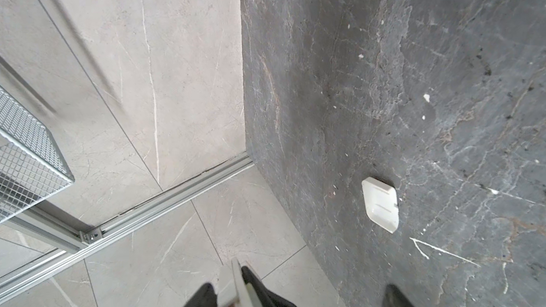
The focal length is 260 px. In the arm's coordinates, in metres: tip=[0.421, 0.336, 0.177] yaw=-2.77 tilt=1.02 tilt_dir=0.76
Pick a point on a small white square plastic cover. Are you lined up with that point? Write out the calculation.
Small white square plastic cover: at (379, 193)
Where the gripper would land, going straight down: (516, 124)
Gap right in the picture ≈ -0.060 m
Gap up in the picture ≈ -0.130 m
Picture right, in the arm's axes = (cos(yaw), sin(yaw)) = (cos(-2.77), sin(-2.77)) = (-0.932, -0.363)
Picture up, in the arm's axes = (-sin(yaw), cos(yaw)) = (0.363, -0.932)
Move = gap right × picture right + gap up × picture up = -0.060 × (-0.932, -0.363) + (-0.130) × (0.363, -0.932) = (0.009, 0.143) m
Target = tip + move = (0.421, 0.336) + (0.009, 0.143) = (0.430, 0.479) m
Length of the move = √(0.009² + 0.143²) = 0.143 m
Lined up (within 0.02 m)? 0.143 ≥ 0.02, so no
